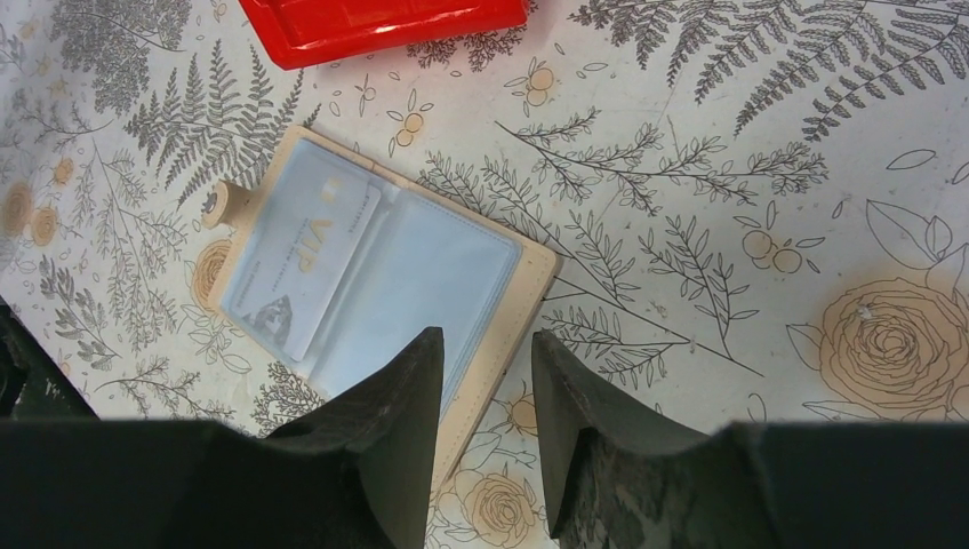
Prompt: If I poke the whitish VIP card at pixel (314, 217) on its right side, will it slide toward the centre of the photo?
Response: No.

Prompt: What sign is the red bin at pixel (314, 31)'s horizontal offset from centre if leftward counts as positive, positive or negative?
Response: Positive.

